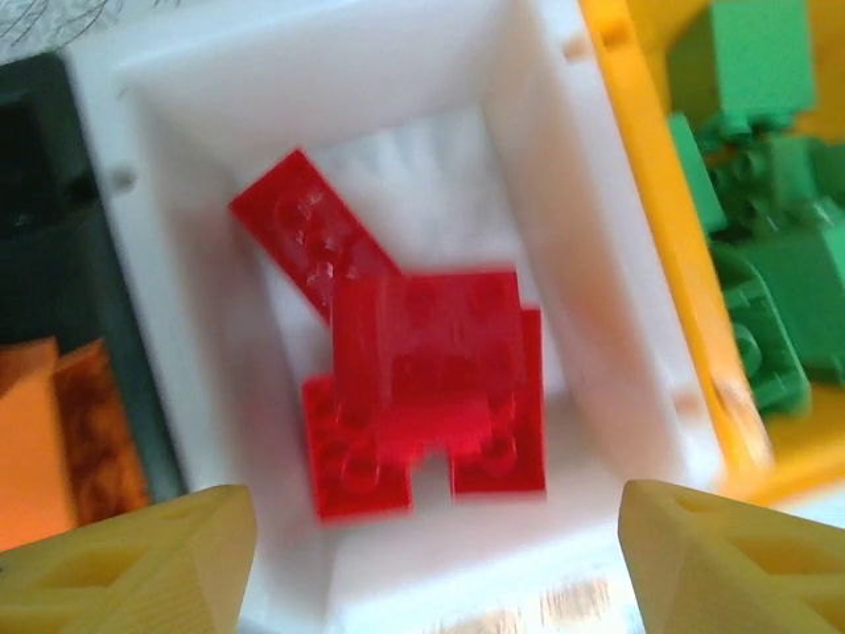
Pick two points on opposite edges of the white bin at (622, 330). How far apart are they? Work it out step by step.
True size ≈ 11.9 cm
Edges: (154, 364), (642, 212)
Size in the image = sqrt((642 - 154)^2 + (364 - 212)^2) = 511 px
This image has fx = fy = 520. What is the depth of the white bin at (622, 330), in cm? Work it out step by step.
Distance = focal length * true size / size in the image = 520 * 11.9 / 511 = 12.1 cm
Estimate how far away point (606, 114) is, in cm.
12.2
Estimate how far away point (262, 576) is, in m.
0.116
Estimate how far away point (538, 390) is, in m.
0.173
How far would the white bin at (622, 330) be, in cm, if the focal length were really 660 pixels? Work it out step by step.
Distance = focal length * true size / size in the image = 660 * 11.9 / 511 = 15.4 cm
